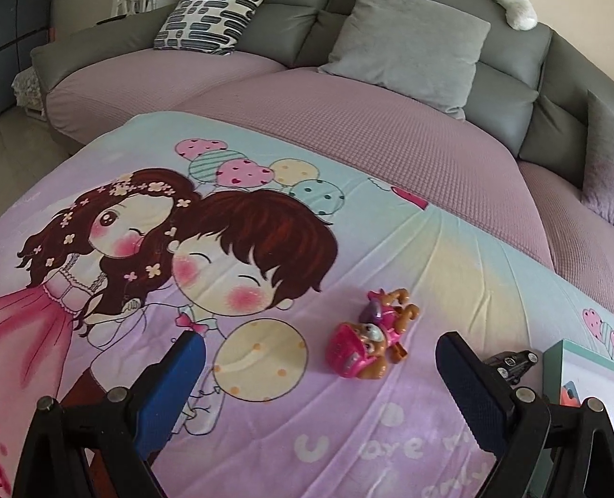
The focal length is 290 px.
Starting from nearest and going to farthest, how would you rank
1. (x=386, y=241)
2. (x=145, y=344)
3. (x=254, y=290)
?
(x=145, y=344), (x=254, y=290), (x=386, y=241)

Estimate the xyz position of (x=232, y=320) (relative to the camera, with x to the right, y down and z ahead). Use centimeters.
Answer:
(-5.5, 5.2, 20.4)

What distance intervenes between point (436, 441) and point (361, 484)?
0.209 ft

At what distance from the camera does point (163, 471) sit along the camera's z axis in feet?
0.402

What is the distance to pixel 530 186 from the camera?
1.901 feet

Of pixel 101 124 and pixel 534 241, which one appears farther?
pixel 101 124

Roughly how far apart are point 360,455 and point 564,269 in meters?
0.481

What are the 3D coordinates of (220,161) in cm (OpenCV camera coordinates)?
(-10.2, -10.3, 31.8)

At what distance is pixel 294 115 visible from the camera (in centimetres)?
46.2

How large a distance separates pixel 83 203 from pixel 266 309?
0.764 feet

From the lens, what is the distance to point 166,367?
8.2 centimetres

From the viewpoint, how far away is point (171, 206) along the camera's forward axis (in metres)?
0.257

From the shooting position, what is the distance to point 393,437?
161 millimetres

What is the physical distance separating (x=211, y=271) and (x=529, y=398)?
22.0cm

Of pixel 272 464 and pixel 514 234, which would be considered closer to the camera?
pixel 272 464

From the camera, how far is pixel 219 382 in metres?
0.173

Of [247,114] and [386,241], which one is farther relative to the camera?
[247,114]

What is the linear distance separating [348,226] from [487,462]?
0.251 metres

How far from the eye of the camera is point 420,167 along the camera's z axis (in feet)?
1.345

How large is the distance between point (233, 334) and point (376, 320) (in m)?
0.101

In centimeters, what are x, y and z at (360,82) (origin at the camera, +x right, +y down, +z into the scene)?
(13.0, -42.1, 63.6)

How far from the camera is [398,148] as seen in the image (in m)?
0.434

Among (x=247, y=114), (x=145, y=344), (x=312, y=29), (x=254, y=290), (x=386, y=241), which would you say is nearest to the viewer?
(x=145, y=344)
